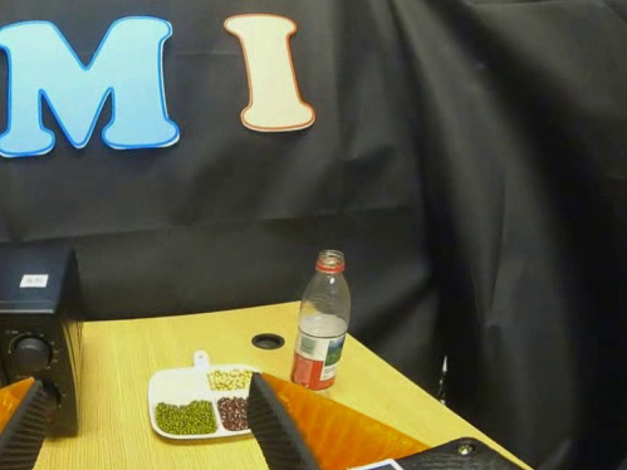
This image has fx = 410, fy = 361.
Prompt: What's the length of the vector from the surface at column 475, row 313 to the surface at column 479, row 138?
(A) 7.2 cm (B) 39.8 cm (C) 22.5 cm (D) 12.8 cm
Response: B

Prompt: Please tell me the depth of the surface at column 479, row 138 as seen from the camera.
(A) 213.4 cm (B) 80.1 cm (C) 130.7 cm
Response: B

Prompt: The surface at column 167, row 18 to the surface at column 93, row 84, how far?
(A) 7.9 cm (B) 13.1 cm (C) 21.7 cm
Response: C

Prompt: Which one is closer to the lens, the surface at column 155, row 20 or the surface at column 475, row 313, in this image?
(A) the surface at column 155, row 20 (B) the surface at column 475, row 313
Response: A

